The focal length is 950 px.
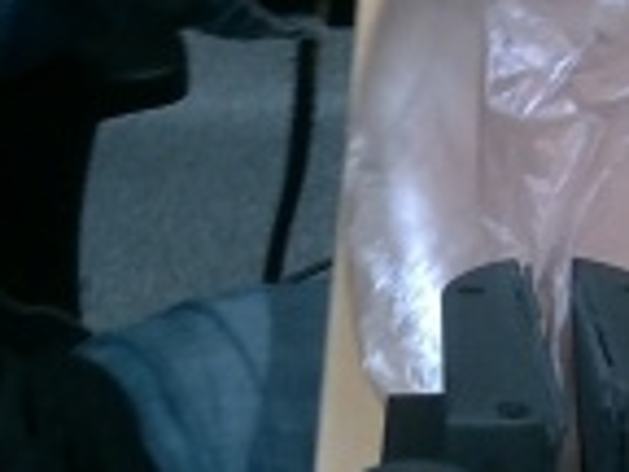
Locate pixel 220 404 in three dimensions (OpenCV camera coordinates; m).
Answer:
(-0.038, 0.071, 0.408)

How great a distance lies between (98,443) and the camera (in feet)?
1.211

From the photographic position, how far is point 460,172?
0.156 meters

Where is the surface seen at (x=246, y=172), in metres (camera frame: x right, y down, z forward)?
(-0.097, -0.096, 1.483)

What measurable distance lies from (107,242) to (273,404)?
1.032 meters

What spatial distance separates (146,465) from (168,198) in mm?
1109

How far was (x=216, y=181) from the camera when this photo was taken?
4.859 feet

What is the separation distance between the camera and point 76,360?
0.433m

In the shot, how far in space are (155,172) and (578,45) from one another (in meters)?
1.379

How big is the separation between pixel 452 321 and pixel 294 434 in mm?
312

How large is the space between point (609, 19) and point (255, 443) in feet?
0.870

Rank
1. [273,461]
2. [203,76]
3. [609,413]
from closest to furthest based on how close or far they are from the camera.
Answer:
[609,413] → [273,461] → [203,76]

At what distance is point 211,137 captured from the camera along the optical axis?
1.567 m

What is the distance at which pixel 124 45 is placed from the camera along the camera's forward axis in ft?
1.559

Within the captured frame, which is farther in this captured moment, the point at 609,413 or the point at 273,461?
the point at 273,461

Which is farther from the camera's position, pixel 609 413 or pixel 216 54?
pixel 216 54

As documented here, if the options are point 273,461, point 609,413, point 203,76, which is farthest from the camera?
point 203,76

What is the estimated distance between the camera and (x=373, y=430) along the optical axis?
306 mm

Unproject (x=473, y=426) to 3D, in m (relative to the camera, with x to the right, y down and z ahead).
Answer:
(0.013, 0.016, 0.077)

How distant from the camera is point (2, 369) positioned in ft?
1.152

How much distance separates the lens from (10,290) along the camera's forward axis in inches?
19.92

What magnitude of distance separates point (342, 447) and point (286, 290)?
0.575 feet
